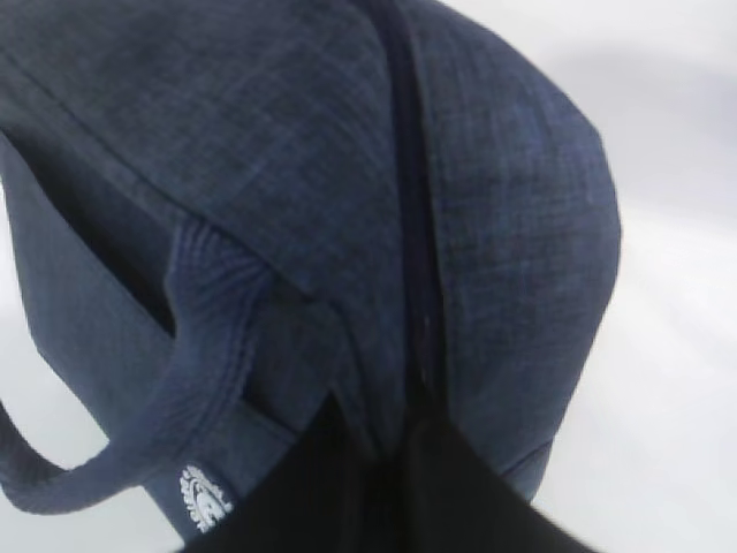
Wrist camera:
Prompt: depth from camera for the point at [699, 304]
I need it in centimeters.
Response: The camera is 28.9 centimeters from the point at [699, 304].

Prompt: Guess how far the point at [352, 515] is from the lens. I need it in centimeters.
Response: I'd estimate 6.9 centimeters.

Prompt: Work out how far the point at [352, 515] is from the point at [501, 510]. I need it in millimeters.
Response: My estimate is 18 millimeters.

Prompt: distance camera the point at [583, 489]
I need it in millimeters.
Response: I'd say 241 millimeters.

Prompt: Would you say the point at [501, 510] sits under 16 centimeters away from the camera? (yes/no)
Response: yes

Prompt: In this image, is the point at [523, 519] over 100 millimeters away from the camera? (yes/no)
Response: no

